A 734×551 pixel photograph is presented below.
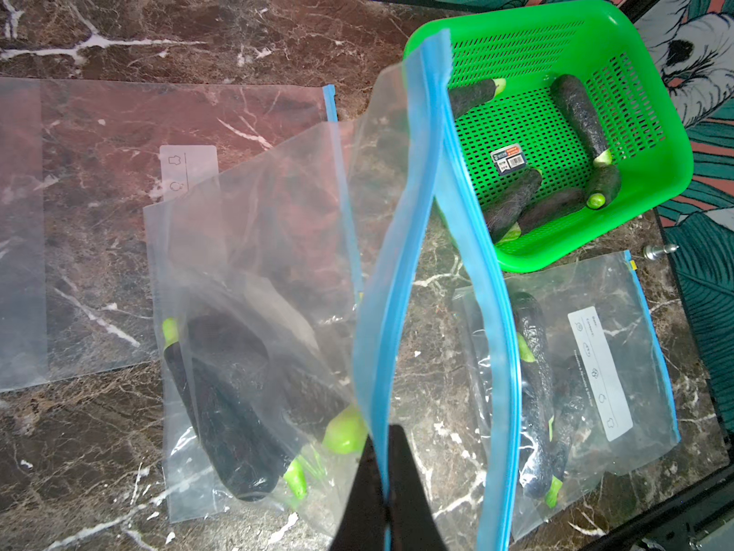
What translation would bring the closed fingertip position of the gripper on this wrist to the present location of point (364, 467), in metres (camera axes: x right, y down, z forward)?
(-0.007, -0.004, -0.019)

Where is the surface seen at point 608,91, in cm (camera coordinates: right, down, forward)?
(36.7, -26.1, 43.6)

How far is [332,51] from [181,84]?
0.592ft

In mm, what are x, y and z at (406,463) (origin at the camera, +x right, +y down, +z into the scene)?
(10, 44, 78)

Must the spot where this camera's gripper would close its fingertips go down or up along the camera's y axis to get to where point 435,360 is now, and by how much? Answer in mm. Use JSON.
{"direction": "down", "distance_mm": 45}

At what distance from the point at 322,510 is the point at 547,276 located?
37.4cm

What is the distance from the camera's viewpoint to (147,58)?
1.115 feet

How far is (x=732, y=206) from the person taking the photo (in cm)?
45.1

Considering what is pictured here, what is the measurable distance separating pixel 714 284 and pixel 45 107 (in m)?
0.928

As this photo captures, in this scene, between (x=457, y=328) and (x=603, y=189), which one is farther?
(x=603, y=189)

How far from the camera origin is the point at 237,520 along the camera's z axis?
0.295m

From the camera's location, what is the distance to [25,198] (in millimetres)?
297

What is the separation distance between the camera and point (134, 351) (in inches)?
11.73

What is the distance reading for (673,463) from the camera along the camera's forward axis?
0.409 m

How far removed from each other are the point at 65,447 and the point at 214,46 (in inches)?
15.59

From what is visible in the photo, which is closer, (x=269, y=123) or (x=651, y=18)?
(x=269, y=123)

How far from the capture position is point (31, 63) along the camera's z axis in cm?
31.5

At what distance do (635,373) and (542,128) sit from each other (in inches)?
14.24

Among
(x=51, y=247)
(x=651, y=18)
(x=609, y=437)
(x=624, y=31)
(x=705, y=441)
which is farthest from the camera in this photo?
(x=651, y=18)

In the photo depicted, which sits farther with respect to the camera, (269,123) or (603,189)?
(603,189)

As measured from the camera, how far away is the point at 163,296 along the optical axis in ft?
1.014

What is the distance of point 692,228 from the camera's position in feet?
1.653

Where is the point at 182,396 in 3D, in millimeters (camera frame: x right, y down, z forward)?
(-166, 103, 294)

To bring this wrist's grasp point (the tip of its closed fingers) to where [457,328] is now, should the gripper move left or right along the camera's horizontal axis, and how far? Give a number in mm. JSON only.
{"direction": "right", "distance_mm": 104}

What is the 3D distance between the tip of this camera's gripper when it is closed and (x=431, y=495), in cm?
30.1

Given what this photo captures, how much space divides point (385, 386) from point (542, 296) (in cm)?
39.4

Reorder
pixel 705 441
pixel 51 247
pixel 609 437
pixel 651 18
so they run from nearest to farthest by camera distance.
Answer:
pixel 51 247 < pixel 609 437 < pixel 705 441 < pixel 651 18
